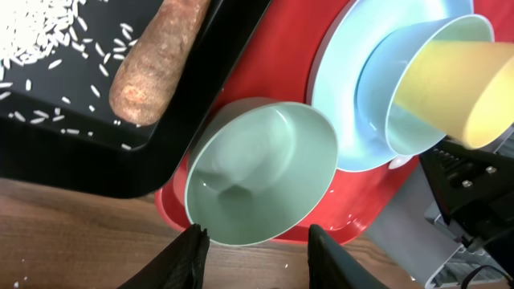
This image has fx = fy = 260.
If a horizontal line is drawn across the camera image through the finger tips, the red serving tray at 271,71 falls above it.
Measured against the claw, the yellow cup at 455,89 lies right.
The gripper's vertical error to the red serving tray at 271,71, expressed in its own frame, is 3.6 cm up.
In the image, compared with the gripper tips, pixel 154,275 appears lower.
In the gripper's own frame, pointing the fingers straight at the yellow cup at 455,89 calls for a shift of 13.5 cm right and 2.9 cm up.
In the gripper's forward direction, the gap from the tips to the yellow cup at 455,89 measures 10.3 cm.
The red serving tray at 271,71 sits 13.4 cm from the gripper's fingertips.
